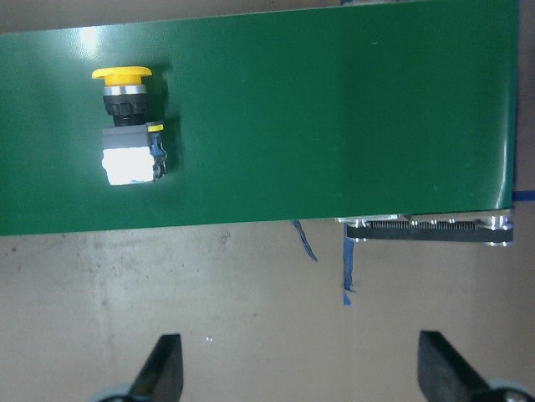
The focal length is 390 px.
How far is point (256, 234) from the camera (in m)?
0.378
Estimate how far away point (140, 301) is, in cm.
39.3
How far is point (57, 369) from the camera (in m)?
0.408
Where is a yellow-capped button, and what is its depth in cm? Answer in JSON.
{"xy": [115, 75], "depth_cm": 27.0}
